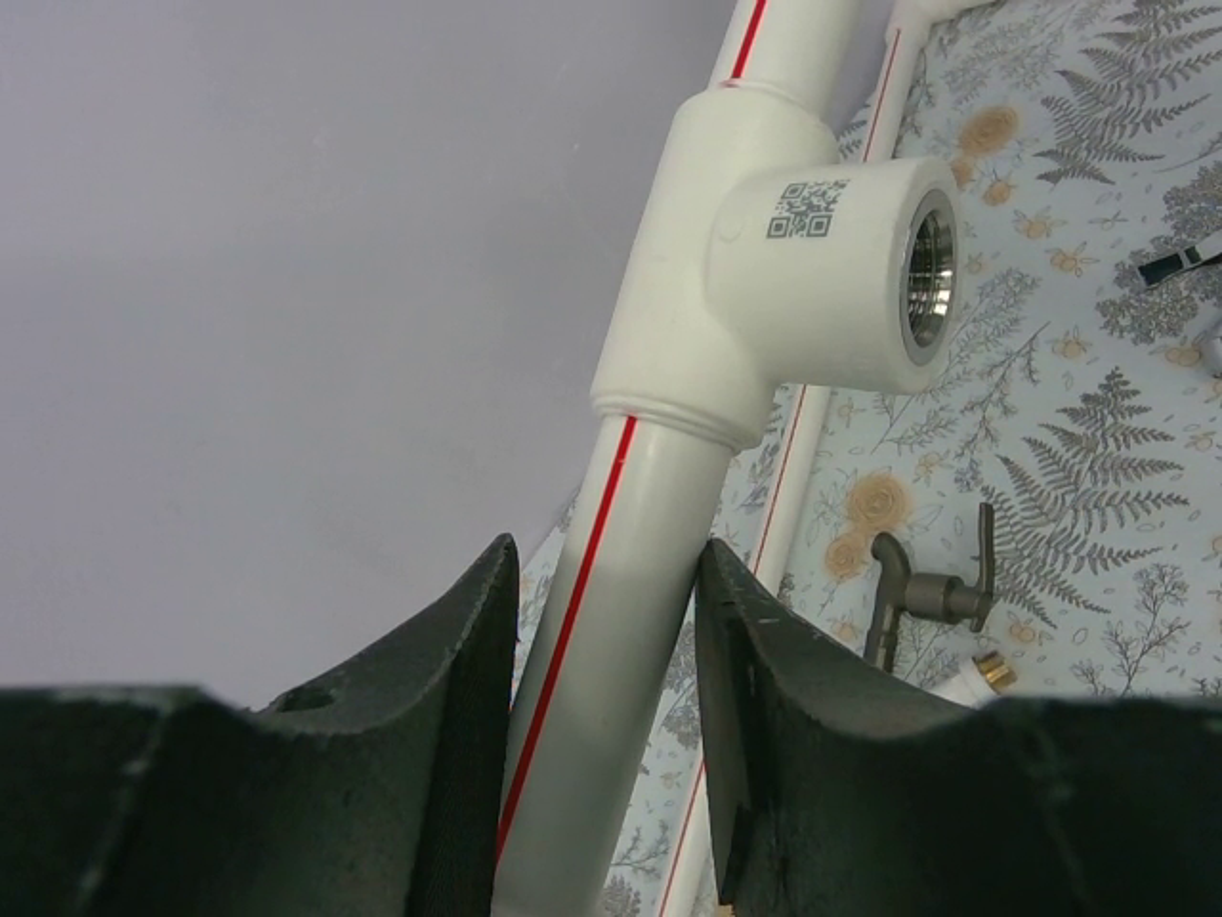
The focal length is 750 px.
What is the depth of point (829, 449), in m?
0.55
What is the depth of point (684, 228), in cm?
13.2
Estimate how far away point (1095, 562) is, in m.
0.42
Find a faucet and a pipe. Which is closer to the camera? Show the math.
Faucet: at (930, 597), depth ≈ 44.4 cm
Pipe: at (795, 463), depth ≈ 55.8 cm
Comparison: 44.4 < 55.8
Closer: faucet
